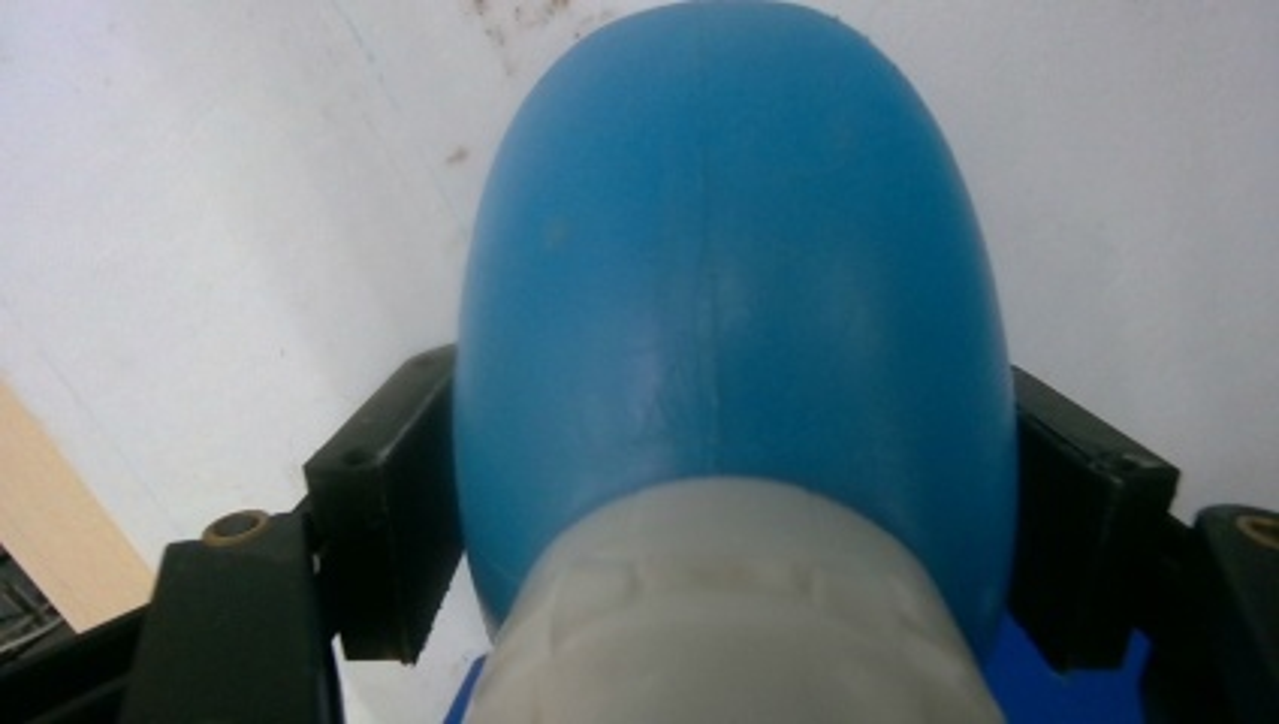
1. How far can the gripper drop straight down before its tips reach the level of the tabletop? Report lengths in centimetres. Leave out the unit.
10.7
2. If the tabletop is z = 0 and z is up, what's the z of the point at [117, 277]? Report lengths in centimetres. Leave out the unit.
0.0
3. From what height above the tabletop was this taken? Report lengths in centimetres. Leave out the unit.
21.2
